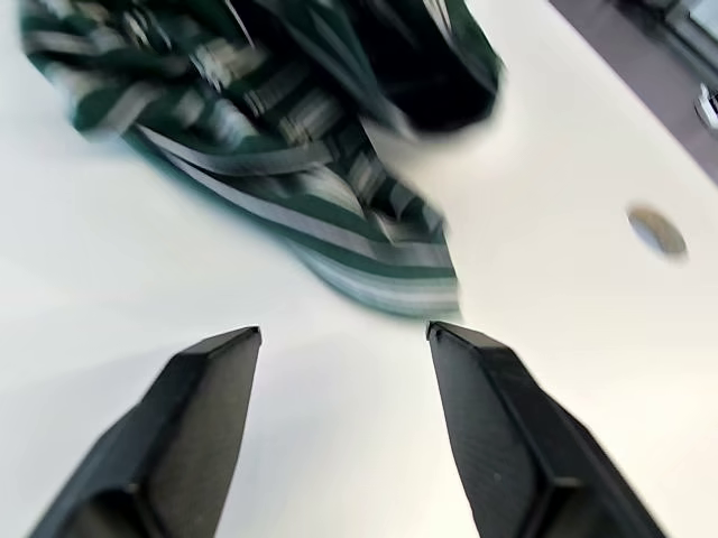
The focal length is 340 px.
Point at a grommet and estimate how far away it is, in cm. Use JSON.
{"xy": [656, 230], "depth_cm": 27.4}
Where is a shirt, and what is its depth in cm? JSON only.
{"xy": [302, 168], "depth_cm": 18.2}
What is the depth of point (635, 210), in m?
0.278
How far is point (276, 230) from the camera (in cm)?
17.6
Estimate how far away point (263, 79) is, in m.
0.192
